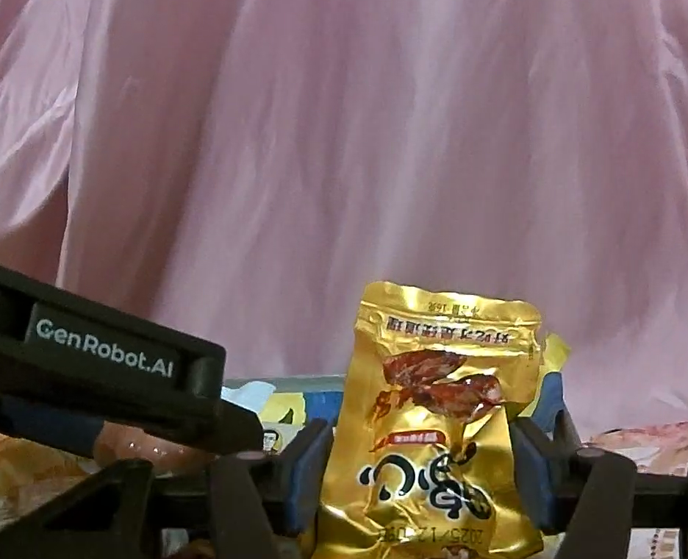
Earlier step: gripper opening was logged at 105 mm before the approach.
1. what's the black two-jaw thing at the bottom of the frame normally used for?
gripping and picking up objects
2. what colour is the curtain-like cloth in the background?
pale pink
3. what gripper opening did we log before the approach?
The logged gripper opening was 105 mm.
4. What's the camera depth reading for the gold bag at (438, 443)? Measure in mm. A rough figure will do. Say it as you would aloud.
one hundred thirty millimetres
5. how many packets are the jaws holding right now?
The jaws are holding one packet.
